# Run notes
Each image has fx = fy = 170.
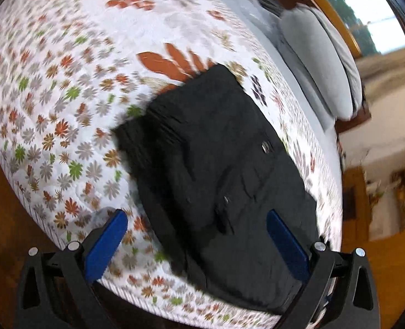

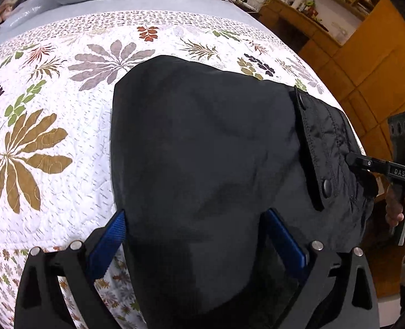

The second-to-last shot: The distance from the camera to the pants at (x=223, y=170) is 14.0 centimetres.
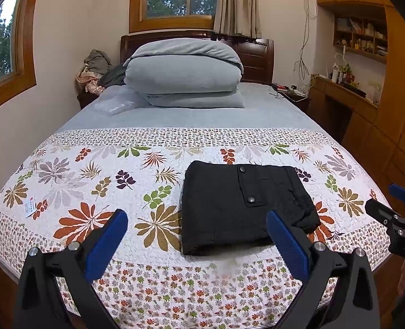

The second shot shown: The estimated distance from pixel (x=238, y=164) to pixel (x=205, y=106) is 4.6 centimetres.
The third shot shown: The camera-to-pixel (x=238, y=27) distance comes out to 135.3 centimetres.
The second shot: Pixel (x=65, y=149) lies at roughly 13.5 centimetres from the camera.
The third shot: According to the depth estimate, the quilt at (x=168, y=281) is 26.9 centimetres from the camera.
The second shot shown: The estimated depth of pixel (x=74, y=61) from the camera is 19.4 centimetres.
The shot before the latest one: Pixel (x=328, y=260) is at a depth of 5.2 centimetres.
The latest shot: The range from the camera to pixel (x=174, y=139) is 71.9 centimetres.
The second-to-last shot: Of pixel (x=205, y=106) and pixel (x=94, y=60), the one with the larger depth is pixel (x=94, y=60).
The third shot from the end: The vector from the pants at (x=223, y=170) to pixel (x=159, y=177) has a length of 5.3 centimetres.
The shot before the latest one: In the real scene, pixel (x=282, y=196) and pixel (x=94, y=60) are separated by 33.6 centimetres, point to point.
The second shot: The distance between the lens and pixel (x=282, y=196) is 11.6 centimetres.
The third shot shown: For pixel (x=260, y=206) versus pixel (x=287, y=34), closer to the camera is pixel (x=260, y=206).
